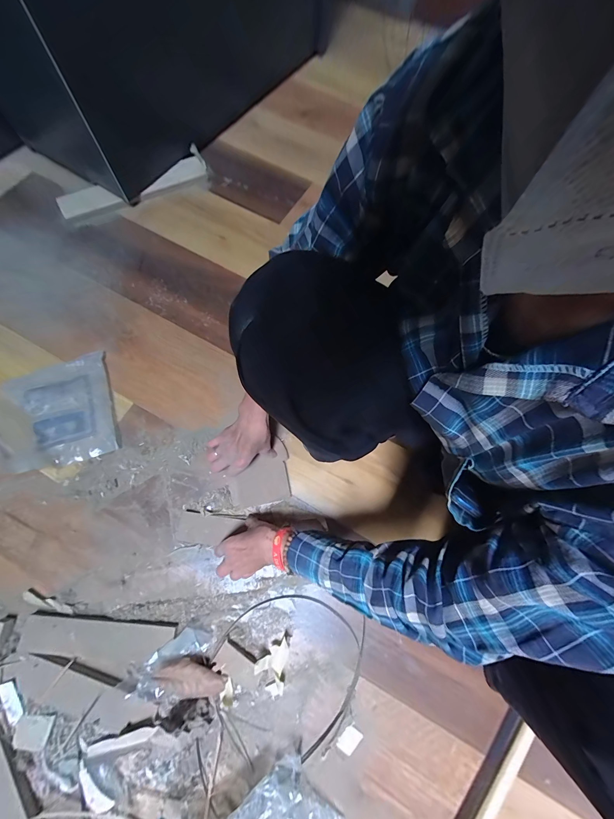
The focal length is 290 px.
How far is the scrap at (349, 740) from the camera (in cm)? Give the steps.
Edges: (358, 729), (340, 751)
Actual size ≈ 4.5 cm
Apparent size = √((358 − 340)² + (751 − 729)²) = 28 px
Depth = focal length × actual size ÷ apparent size = 290 × 4.5 ÷ 28 = 46.6 cm
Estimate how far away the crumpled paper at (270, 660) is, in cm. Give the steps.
Edges: (285, 630), (274, 697)
Actual size ≈ 11.0 cm
Apparent size = √((285 − 274)² + (697 − 630)²) = 68 px
Depth = focal length × actual size ÷ apparent size = 290 × 11.0 ÷ 68 = 46.9 cm
